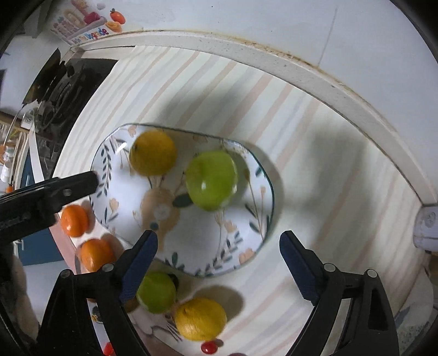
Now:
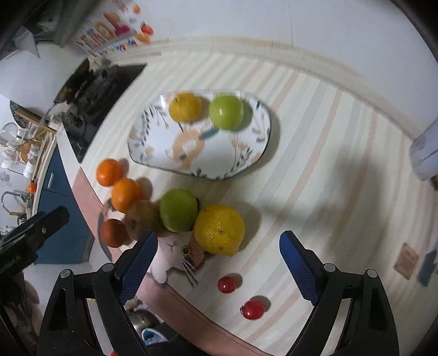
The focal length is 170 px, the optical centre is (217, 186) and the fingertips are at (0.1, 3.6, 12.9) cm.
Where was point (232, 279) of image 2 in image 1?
[213, 344]
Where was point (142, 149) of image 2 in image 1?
[105, 201]
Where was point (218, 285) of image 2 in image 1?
[201, 348]
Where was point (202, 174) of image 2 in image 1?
[178, 263]
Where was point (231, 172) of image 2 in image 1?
[214, 267]
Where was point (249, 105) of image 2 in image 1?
[245, 165]
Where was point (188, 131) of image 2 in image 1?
[158, 189]
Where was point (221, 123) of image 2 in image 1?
[204, 203]
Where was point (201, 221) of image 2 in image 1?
[180, 319]
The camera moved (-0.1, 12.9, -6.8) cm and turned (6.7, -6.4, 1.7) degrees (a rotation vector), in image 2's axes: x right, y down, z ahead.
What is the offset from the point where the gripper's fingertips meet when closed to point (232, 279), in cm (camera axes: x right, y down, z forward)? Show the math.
Same point in image 1: (213, 344)
Lens distortion: too large to triangulate
Depth: about 20.7 cm
Right of the camera: about 2.0 cm
Down from the camera: about 12.8 cm
Offset = (right, down, depth) - fingertips = (2.0, 12.8, 20.7) - (0.1, 3.6, 12.9) = (1.9, 9.2, 7.8) cm
Between the fingers? no
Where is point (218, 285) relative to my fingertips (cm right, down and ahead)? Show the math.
Same point in image 1: (201, 348)
Lens distortion: too large to triangulate
Depth: about 20.7 cm
Right of the camera: about 0.1 cm
Down from the camera: about 13.8 cm
Offset = (right, down, depth) - fingertips = (0.1, 13.8, 20.7) - (0.1, 3.6, 12.9) = (0.0, 10.2, 7.8) cm
Between the fingers? no
